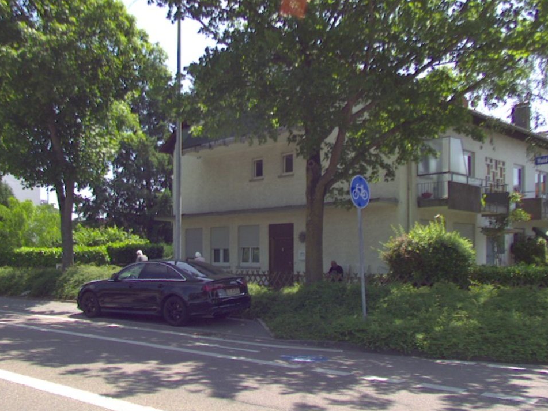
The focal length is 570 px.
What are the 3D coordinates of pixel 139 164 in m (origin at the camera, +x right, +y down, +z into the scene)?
(-9.60, -2.85, 40.48)

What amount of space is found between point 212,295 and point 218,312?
1.33ft

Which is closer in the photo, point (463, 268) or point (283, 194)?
point (463, 268)

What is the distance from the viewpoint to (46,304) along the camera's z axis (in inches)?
706

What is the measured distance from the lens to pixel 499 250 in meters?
23.4

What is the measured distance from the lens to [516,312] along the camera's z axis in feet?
35.3

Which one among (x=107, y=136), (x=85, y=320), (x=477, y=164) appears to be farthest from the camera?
(x=477, y=164)

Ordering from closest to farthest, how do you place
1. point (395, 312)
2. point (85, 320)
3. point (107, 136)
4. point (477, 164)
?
point (395, 312) → point (85, 320) → point (107, 136) → point (477, 164)

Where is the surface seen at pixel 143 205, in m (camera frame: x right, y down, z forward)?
(-9.78, -0.01, 42.44)

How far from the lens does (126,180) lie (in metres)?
41.1

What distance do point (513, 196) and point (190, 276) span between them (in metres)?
15.2

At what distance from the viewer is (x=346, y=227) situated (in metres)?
21.0

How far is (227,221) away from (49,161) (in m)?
8.86

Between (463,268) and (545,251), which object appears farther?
(545,251)

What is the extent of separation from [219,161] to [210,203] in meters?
1.90

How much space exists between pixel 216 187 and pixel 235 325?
1359 centimetres

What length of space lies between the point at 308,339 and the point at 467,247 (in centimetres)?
691

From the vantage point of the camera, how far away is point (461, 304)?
1054cm

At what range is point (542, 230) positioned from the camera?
26.4 m

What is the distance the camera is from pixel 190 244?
88.3ft

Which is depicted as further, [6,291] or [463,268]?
[6,291]

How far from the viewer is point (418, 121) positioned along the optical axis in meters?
13.7

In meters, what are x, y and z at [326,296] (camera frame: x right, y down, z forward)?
(1.12, 1.94, 12.78)
